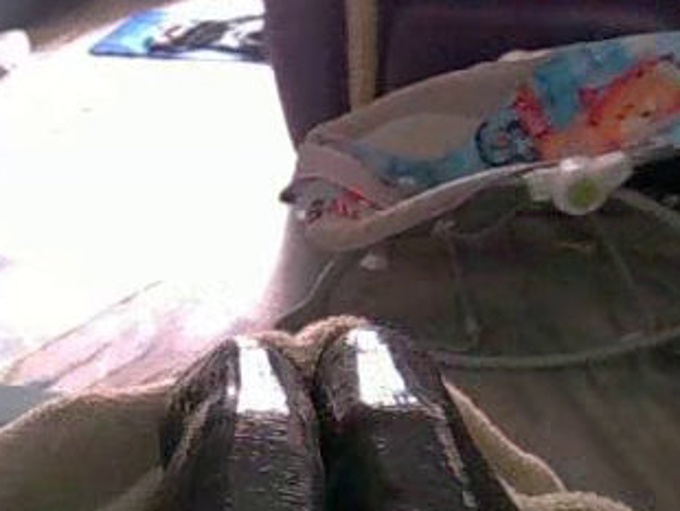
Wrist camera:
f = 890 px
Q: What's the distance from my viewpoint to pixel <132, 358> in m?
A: 1.3 m
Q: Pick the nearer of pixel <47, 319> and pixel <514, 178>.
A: Pixel <514, 178>
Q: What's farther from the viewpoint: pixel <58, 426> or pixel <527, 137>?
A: Pixel <527, 137>
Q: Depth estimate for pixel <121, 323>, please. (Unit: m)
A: 1.3 m
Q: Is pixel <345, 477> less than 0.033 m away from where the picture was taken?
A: No
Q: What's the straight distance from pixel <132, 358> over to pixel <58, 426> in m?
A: 1.2 m
